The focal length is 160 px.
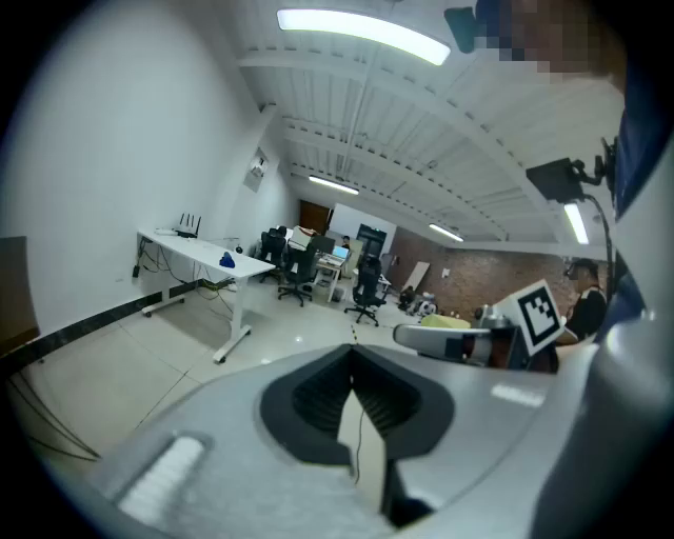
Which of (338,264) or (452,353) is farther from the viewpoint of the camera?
(338,264)

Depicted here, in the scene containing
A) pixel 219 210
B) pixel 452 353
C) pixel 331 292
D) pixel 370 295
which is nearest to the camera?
pixel 452 353

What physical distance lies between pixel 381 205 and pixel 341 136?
2.481 m

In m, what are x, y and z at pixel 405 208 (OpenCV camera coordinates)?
(1.752, -1.639, 4.114)

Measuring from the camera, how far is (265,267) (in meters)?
1.232

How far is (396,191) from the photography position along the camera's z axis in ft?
11.527

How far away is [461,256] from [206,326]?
5.963 metres

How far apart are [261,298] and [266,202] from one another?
205.9 cm

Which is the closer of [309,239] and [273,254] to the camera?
[309,239]

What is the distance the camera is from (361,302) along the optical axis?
8.362ft

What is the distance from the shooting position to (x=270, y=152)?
2.072 m

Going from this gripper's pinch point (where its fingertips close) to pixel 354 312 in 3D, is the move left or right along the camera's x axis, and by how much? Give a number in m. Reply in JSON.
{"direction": "right", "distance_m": 0.207}

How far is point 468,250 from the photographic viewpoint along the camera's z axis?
4.101 m

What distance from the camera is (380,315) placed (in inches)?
128.72

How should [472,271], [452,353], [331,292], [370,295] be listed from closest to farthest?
1. [452,353]
2. [370,295]
3. [331,292]
4. [472,271]

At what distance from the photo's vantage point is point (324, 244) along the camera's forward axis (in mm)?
3444

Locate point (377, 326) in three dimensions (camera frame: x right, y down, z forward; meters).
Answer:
(0.601, 1.044, 2.644)

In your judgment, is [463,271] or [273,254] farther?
[463,271]

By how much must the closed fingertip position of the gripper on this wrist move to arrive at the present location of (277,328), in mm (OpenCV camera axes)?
(-764, 657, 1569)

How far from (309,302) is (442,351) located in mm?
2781

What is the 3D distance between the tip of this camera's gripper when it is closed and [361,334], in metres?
2.331

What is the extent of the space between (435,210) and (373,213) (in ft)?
5.605

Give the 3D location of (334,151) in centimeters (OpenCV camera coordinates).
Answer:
(-15.2, -198.9, 234.4)

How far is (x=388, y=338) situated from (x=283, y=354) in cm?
164.1

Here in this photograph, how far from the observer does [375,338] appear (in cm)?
221.6

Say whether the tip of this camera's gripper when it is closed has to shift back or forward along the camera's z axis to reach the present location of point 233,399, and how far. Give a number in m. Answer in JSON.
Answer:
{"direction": "back", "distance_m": 0.065}

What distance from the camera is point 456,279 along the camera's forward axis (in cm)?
426.9
